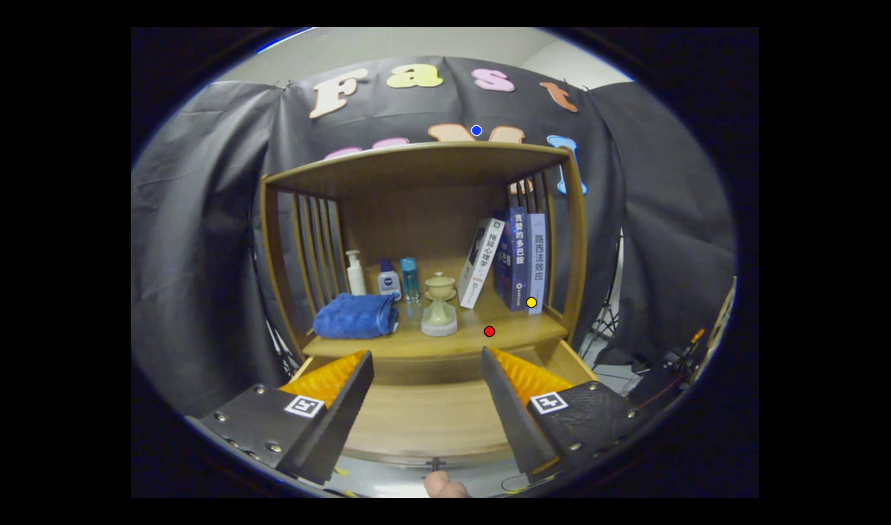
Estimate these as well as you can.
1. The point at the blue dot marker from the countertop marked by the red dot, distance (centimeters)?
74.1 centimeters
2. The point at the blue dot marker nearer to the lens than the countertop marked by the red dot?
no
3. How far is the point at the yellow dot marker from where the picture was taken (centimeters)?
44.9 centimeters
